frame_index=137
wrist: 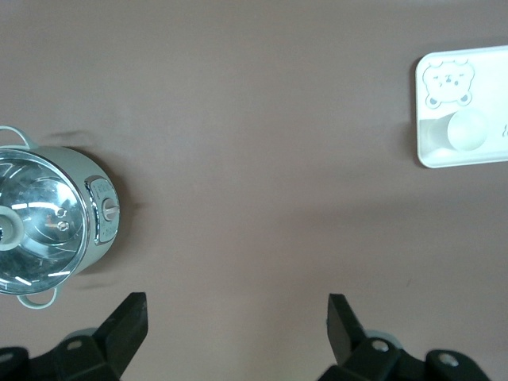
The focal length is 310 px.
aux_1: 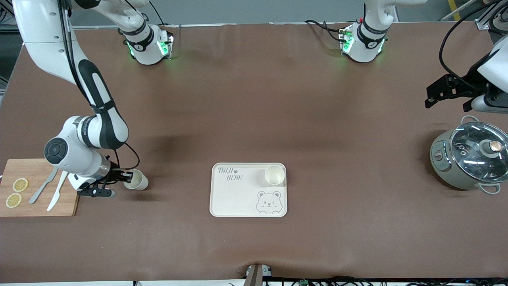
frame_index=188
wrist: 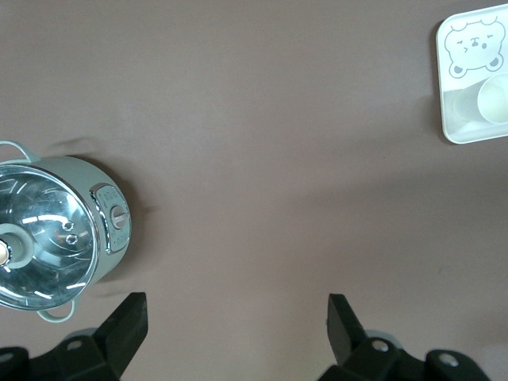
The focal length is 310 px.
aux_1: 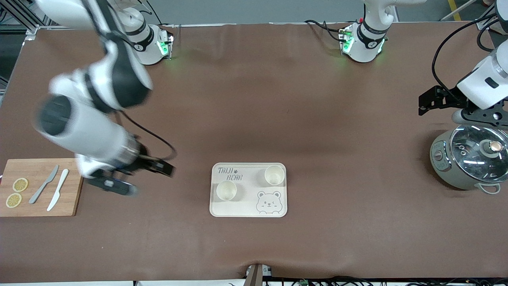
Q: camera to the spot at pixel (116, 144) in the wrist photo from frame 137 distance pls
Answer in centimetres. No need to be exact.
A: It's 61 cm away.
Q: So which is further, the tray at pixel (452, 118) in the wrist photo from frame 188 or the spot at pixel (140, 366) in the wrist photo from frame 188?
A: It would be the spot at pixel (140, 366) in the wrist photo from frame 188.
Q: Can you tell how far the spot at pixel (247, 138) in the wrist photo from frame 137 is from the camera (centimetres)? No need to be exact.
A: 61 cm.
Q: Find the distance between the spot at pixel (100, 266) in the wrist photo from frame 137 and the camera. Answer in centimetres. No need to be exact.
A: The depth is 64 cm.
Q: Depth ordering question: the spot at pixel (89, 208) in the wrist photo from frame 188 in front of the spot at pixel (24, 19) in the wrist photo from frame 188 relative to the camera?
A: yep
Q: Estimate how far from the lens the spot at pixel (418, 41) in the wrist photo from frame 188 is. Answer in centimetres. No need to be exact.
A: Its depth is about 54 cm.
